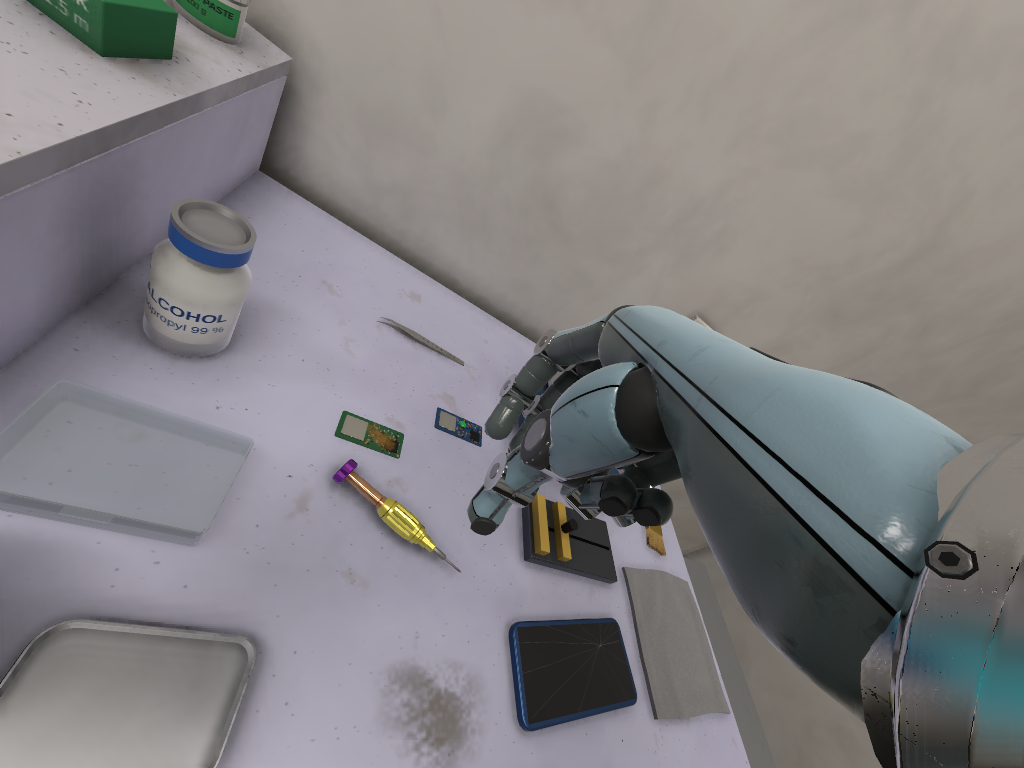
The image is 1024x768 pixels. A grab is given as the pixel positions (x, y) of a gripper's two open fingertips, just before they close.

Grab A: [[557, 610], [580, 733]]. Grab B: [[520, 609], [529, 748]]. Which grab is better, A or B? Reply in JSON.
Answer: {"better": "A", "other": "off_balance"}

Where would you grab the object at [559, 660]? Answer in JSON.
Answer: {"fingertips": [[563, 609], [586, 733]]}

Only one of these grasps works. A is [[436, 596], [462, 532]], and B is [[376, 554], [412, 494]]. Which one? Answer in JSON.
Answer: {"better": "B", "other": "slips"}

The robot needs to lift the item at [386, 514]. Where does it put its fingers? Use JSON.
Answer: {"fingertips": [[377, 537], [403, 500]]}

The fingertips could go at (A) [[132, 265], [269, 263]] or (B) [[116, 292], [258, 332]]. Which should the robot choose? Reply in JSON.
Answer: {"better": "A", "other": "misses"}

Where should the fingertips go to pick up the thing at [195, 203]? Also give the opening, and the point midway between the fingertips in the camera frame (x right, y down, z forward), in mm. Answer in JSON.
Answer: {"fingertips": [[137, 241], [265, 281]], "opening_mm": 66, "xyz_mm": [-200, -80, 251]}

